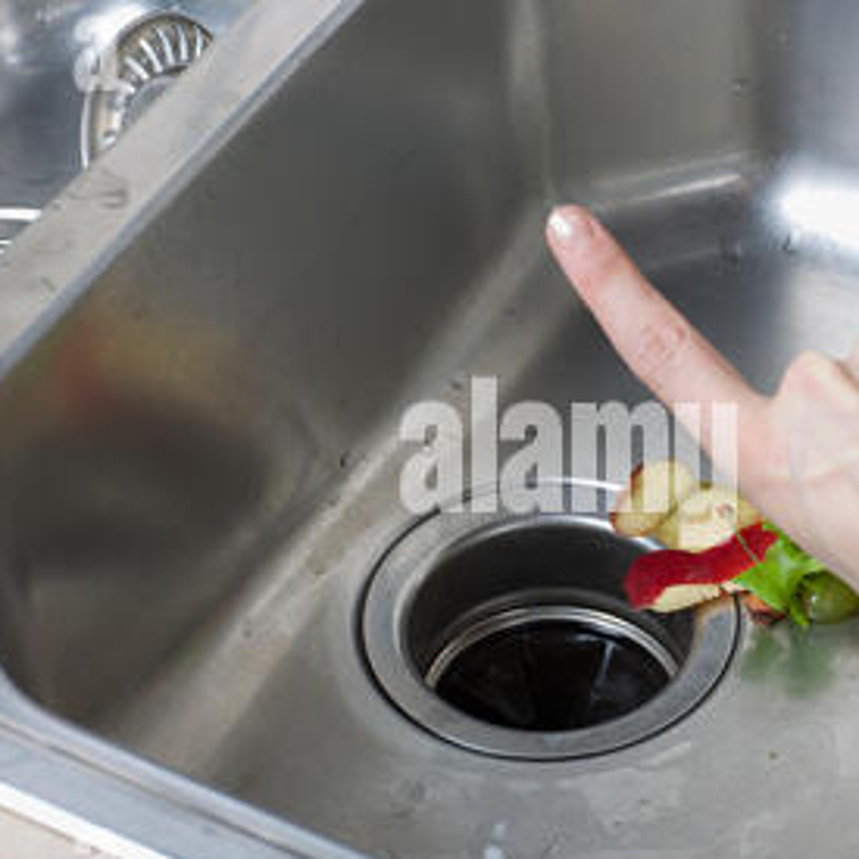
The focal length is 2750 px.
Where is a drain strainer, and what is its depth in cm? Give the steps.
Position in the image: (535, 632)
Opposite edges: (367, 601), (723, 670)
Span in pixels = √((723 - 367)² + (670 - 601)²) = 363 px
True span ≈ 11.0 cm
Depth = focal length × true span / span in pixels = 2750 × 11.0 / 363 = 83.3 cm
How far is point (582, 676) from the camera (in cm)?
83.7
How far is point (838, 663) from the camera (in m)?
0.791
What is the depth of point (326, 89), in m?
0.813
